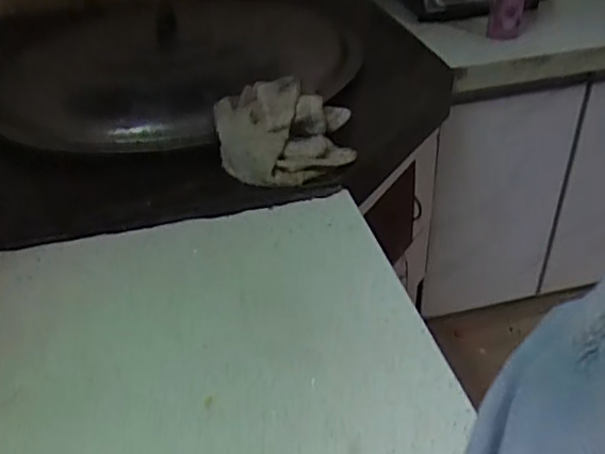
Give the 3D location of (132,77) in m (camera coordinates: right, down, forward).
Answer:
(-0.301, -0.265, 1.074)

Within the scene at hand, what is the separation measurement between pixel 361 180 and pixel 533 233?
0.799 metres

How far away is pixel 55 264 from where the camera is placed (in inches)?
30.62

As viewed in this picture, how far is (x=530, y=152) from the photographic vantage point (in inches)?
53.29

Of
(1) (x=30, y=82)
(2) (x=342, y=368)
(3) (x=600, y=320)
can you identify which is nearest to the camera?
(3) (x=600, y=320)

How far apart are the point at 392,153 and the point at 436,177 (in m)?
0.231

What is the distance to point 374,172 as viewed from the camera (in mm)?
960

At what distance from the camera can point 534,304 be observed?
1711 mm

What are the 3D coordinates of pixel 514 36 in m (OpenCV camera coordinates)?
(0.440, -0.394, 1.275)

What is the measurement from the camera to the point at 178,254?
78.4 centimetres

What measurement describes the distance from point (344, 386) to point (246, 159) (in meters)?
0.377

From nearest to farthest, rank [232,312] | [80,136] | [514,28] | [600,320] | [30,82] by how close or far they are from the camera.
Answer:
1. [600,320]
2. [232,312]
3. [80,136]
4. [30,82]
5. [514,28]

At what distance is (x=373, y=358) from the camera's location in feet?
2.063

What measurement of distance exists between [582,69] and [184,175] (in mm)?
878

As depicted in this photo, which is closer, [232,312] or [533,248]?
[232,312]

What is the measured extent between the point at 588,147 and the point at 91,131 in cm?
110.3

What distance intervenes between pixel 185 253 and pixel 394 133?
0.479 m

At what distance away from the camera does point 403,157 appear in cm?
104.8

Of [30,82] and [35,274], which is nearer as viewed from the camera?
[35,274]

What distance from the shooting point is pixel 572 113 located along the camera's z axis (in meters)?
1.333

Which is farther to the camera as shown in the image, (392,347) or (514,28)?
(514,28)

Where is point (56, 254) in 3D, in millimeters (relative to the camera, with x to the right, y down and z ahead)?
(-322, 36, 791)

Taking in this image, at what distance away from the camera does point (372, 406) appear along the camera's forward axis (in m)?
0.582
